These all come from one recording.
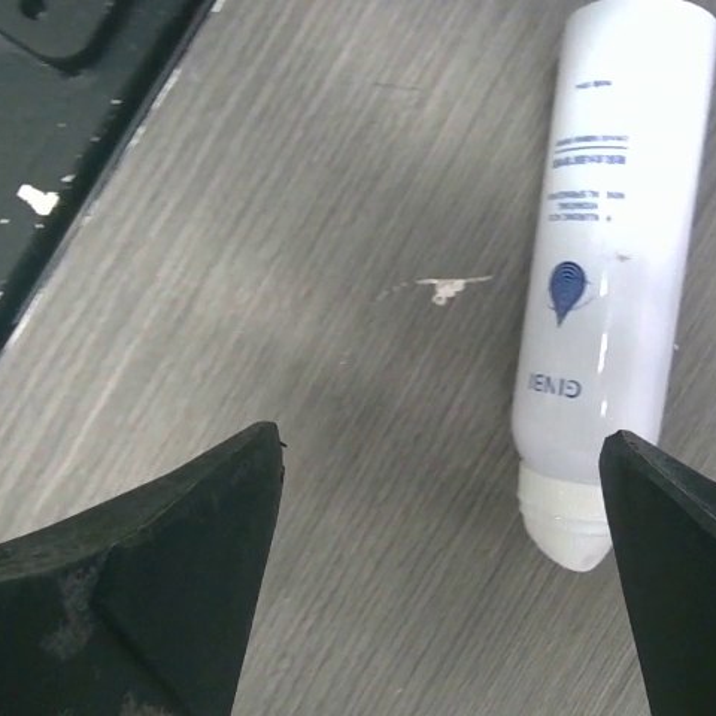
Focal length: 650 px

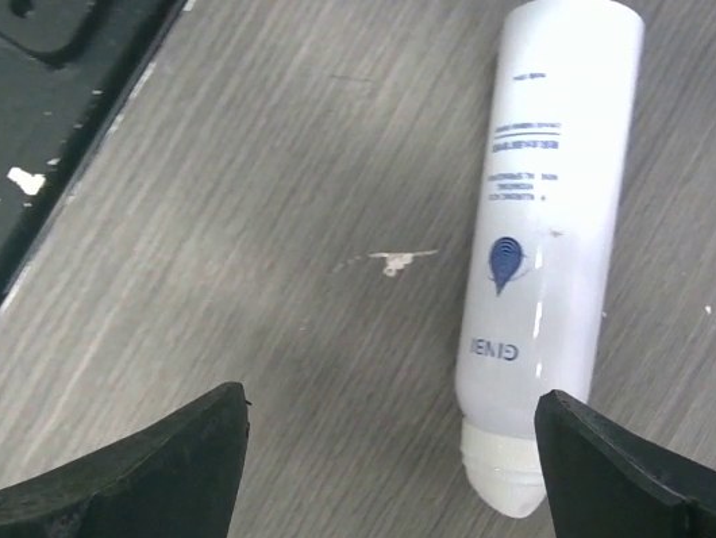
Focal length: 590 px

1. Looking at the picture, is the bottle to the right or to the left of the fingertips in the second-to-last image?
right
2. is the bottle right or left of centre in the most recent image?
right
